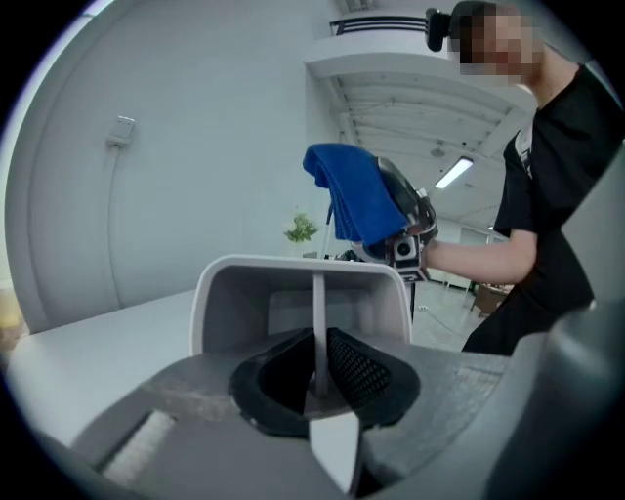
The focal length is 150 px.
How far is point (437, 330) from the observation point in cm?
178.4

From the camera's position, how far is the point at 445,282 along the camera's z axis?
3.59 m

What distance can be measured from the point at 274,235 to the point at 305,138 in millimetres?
816

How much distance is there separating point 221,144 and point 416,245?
79.1cm

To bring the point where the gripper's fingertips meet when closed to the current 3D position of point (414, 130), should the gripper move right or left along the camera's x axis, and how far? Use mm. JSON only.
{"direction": "right", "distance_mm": 1238}

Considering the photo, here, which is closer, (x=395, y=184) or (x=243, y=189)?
(x=395, y=184)

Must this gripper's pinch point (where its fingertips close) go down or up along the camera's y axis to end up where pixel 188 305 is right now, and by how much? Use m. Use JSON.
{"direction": "down", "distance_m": 0.096}

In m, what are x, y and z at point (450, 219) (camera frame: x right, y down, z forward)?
(3.838, -1.037, 3.368)

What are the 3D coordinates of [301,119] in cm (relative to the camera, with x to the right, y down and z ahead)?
(-12.3, -100.9, 87.0)

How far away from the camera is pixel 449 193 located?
8.053 feet

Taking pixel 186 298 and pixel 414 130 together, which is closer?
pixel 186 298

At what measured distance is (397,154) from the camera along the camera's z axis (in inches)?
80.02

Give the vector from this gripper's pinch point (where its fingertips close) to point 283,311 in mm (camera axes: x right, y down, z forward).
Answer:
(-41, 2, 28)

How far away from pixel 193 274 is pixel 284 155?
877 millimetres

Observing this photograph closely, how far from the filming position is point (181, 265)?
47.7 centimetres

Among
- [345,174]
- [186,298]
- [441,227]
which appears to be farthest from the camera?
[441,227]

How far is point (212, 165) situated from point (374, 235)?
713 mm

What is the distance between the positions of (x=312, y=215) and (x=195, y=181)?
3.530ft

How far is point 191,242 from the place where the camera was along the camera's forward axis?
1.663ft

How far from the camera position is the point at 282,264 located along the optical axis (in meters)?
0.10

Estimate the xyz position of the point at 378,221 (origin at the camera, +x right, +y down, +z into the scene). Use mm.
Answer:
(58, -32, 133)

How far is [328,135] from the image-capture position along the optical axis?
1.31m

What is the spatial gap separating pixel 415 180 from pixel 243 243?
3460 millimetres

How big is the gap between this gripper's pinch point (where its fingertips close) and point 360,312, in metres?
0.04

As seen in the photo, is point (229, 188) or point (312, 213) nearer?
point (229, 188)

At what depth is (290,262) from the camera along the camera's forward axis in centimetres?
10.1

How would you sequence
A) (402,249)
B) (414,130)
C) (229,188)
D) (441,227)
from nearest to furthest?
(402,249) → (229,188) → (414,130) → (441,227)
